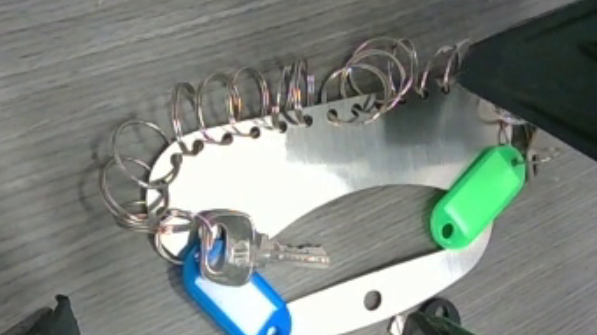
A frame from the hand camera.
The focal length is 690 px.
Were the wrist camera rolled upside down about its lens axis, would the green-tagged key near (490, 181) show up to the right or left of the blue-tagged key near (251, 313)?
left
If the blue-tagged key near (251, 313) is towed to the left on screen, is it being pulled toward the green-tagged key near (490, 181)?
no
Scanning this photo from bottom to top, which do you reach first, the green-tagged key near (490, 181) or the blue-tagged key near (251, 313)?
the blue-tagged key
